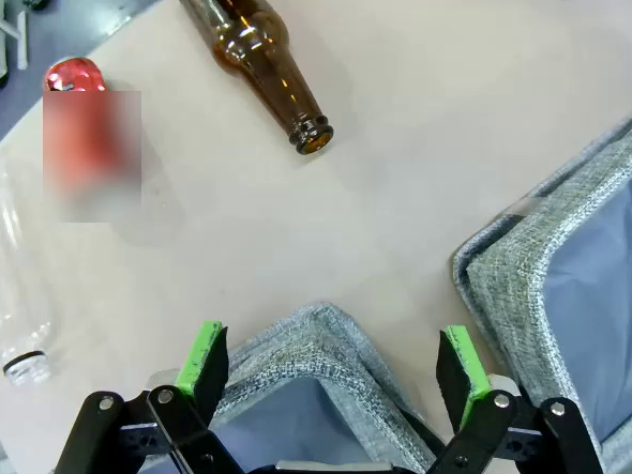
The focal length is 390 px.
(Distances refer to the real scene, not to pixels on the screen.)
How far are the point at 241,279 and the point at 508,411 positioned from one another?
19.9 centimetres

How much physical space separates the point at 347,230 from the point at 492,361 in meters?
0.13

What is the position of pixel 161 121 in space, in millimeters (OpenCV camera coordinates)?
(-120, -90, 276)

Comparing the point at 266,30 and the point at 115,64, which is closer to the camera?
the point at 266,30

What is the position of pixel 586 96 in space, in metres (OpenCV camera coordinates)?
(0.210, -0.108, 0.235)

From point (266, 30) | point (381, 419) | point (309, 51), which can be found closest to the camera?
point (381, 419)

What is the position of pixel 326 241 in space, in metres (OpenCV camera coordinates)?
(0.007, 0.003, 0.252)

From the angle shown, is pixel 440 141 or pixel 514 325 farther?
pixel 440 141

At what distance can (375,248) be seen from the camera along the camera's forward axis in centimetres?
24.7

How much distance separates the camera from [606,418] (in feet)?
0.67

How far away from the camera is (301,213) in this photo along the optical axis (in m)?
0.26

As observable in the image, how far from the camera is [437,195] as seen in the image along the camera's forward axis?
245mm

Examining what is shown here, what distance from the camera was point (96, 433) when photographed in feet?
0.25

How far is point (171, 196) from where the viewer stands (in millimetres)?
269

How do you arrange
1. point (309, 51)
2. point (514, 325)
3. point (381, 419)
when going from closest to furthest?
point (381, 419) < point (514, 325) < point (309, 51)

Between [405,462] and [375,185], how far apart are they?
170 mm

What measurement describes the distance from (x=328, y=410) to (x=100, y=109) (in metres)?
0.28

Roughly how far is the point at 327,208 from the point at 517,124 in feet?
0.49

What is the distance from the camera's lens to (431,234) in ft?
0.80

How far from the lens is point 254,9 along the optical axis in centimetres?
23.3

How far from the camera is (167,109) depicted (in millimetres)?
277

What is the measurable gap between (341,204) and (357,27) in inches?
5.45

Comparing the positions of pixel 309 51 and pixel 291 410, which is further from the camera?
pixel 309 51
